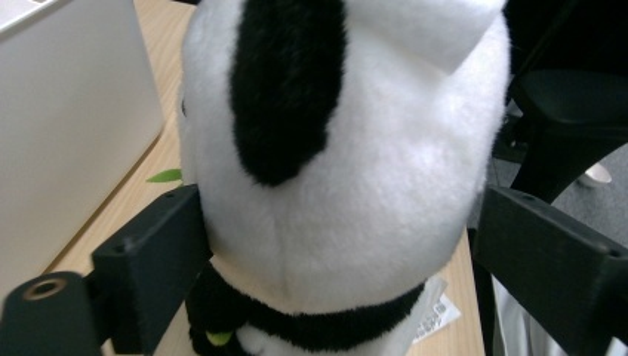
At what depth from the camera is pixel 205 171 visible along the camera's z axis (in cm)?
8.7

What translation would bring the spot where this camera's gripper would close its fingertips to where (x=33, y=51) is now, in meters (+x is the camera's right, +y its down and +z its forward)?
(-0.148, -0.070, 0.044)

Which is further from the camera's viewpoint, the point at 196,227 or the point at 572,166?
the point at 572,166

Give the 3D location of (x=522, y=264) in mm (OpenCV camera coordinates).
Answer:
(54, 22, 82)

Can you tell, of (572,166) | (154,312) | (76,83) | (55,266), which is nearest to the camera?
(154,312)

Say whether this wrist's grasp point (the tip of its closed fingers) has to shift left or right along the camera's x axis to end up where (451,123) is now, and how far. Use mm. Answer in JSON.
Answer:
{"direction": "right", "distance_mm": 25}

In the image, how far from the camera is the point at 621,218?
1.195 m

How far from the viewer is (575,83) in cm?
35.5

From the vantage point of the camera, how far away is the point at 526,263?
0.264 ft

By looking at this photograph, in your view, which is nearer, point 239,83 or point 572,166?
point 239,83

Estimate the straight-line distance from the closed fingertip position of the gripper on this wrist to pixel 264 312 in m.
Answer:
0.051

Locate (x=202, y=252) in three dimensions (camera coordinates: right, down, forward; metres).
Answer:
(-0.031, 0.020, 0.088)

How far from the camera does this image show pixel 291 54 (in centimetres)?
7.5

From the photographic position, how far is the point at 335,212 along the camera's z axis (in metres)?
0.084

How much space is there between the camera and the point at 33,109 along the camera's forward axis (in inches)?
6.57

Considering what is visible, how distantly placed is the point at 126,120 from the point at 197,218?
0.200 meters

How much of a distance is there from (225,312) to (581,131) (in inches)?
15.09

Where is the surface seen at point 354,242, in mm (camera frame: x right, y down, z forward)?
(11, 17, 85)

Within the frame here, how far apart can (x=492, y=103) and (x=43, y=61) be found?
206 mm

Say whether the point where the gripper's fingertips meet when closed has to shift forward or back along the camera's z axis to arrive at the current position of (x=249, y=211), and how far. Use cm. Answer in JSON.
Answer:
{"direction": "back", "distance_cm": 2.1}

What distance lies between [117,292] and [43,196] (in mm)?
181

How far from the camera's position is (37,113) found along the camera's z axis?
0.170 metres

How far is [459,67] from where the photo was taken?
7.9 cm

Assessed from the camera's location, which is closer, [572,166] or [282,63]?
[282,63]

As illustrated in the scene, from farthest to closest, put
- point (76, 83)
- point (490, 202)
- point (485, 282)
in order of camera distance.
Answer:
point (485, 282), point (76, 83), point (490, 202)

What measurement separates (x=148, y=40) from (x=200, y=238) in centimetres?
39.2
